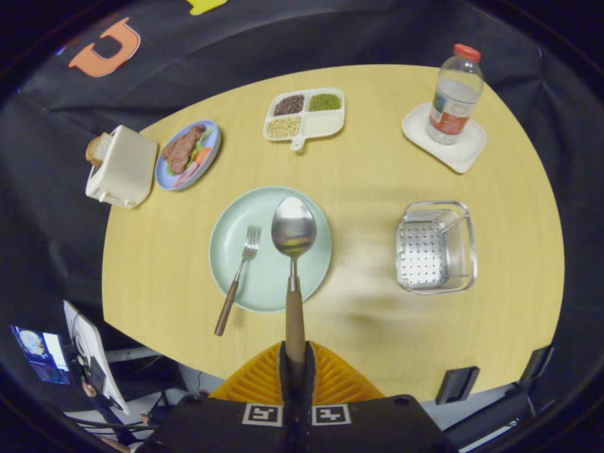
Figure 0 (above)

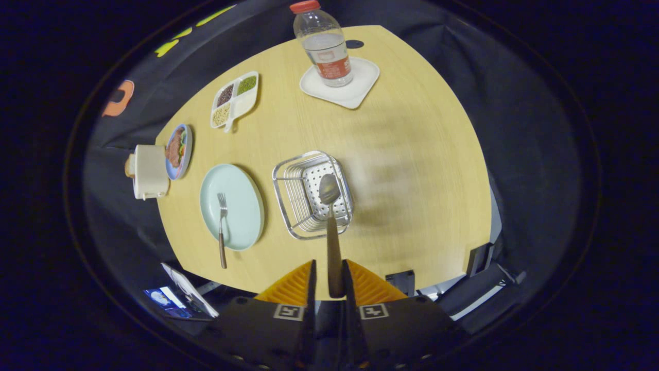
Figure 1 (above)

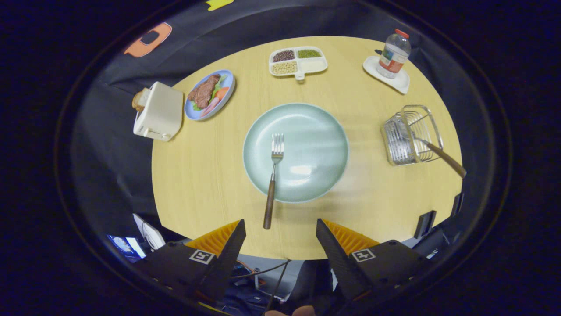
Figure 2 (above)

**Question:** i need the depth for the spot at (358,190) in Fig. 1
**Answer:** 26.2 centimeters.

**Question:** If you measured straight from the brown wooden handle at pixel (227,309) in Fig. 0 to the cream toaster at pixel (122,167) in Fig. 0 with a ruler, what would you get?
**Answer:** That's roughly 46.0 centimeters.

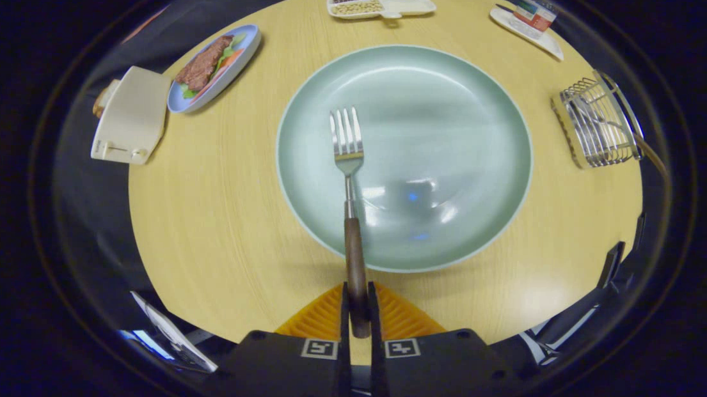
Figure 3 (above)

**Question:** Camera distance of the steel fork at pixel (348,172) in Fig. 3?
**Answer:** The steel fork at pixel (348,172) in Fig. 3 sits about 15.8 centimeters away.

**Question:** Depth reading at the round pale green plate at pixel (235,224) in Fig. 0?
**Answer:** Around 37.9 centimeters.

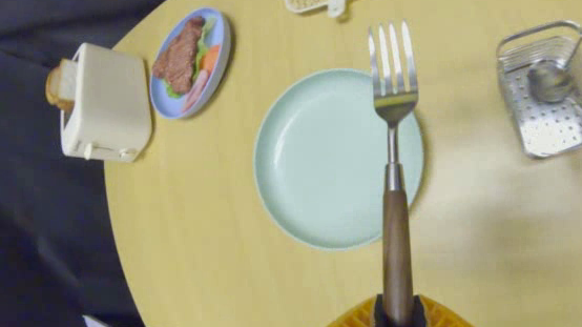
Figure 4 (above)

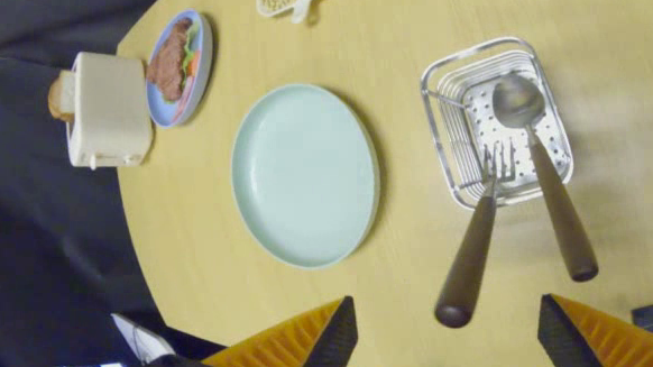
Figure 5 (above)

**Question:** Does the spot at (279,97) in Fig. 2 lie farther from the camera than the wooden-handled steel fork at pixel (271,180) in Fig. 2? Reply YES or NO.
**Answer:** YES

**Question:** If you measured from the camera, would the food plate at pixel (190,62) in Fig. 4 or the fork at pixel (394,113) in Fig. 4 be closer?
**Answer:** That's the fork.

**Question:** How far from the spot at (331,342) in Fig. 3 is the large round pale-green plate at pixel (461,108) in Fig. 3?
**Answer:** ~20.5 centimeters

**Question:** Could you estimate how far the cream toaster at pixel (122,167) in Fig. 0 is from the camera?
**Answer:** Close to 40.6 centimeters.

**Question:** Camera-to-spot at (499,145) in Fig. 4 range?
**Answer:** Close to 27.0 centimeters.

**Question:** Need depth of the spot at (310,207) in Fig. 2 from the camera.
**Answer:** Approximately 25.5 centimeters.

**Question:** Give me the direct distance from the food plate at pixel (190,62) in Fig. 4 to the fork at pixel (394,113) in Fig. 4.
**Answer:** 46.5 centimeters

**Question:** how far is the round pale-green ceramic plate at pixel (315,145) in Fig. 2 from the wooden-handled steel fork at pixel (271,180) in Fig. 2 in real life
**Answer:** I'd say 11.3 centimeters.

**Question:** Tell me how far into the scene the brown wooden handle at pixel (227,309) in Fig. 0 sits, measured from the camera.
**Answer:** About 30.6 centimeters.

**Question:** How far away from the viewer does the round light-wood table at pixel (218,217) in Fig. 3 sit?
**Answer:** It's about 19.7 centimeters away.

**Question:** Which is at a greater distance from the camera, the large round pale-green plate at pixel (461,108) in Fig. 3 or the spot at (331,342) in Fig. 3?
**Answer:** The large round pale-green plate at pixel (461,108) in Fig. 3 is the farther one.

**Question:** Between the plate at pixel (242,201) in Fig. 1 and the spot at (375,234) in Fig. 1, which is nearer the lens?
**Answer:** The spot at (375,234) in Fig. 1 is closer.

